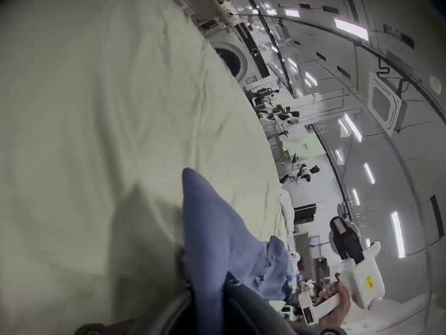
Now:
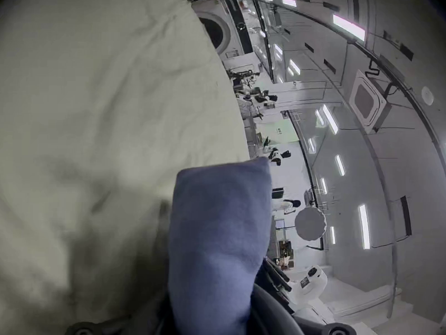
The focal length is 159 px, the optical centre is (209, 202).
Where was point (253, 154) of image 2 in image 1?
[282, 172]
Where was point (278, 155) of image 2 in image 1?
[307, 171]
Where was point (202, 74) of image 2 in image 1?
[232, 121]
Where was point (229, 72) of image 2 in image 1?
[250, 92]
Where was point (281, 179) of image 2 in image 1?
[312, 195]
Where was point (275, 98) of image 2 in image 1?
[297, 114]
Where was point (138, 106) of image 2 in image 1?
[203, 170]
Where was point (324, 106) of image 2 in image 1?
[345, 114]
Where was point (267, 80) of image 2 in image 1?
[288, 95]
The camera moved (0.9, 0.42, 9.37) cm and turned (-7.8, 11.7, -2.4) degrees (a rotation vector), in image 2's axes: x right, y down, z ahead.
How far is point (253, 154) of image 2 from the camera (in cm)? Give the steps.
In image 1: (282, 172)
Lens distortion: too large to triangulate
Depth: about 468.9 cm
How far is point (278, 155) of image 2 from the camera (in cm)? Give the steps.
In image 1: (307, 171)
Lens distortion: too large to triangulate
Depth: about 393.9 cm
